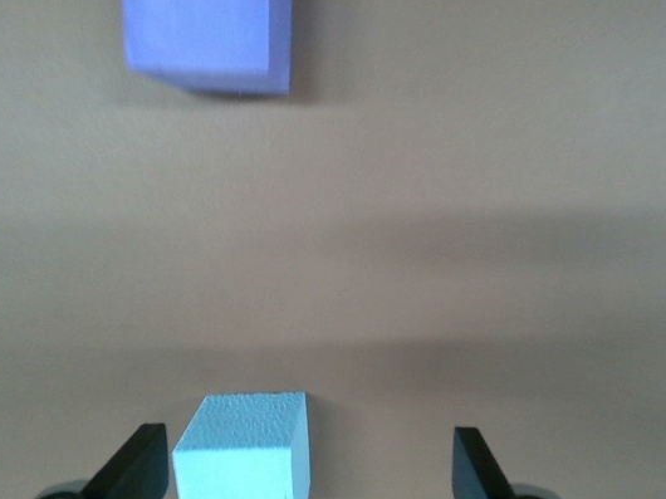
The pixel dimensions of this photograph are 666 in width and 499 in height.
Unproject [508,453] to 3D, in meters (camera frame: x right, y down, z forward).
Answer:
(0.107, 0.124, 0.289)

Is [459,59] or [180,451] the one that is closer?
[180,451]

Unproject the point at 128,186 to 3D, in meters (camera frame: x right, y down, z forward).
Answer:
(-0.112, -0.034, 0.271)

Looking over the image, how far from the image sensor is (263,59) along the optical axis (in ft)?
0.65

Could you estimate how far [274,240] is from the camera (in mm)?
273

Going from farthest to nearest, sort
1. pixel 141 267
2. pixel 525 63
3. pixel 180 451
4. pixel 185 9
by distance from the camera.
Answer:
pixel 141 267
pixel 525 63
pixel 180 451
pixel 185 9

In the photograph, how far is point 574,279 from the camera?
0.27 m

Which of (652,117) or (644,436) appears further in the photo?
(644,436)

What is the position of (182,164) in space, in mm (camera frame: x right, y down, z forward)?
(-82, -46, 268)

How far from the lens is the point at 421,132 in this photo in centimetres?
26.0

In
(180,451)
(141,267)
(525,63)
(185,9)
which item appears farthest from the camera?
(141,267)

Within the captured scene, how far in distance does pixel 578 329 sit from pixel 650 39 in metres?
0.16

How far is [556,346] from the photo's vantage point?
0.28 m

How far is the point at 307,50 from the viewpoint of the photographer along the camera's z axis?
0.26 metres

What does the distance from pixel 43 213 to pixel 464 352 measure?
25.1 cm

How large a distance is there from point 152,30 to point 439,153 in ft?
0.49

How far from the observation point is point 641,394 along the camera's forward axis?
0.917ft

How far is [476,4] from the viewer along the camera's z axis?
0.25 metres

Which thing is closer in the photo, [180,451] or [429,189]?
[180,451]

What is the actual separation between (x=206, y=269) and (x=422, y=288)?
0.403 feet

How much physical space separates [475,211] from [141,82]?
193 mm

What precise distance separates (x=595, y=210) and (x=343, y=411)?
18.4 centimetres

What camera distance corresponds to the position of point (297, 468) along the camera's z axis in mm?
242
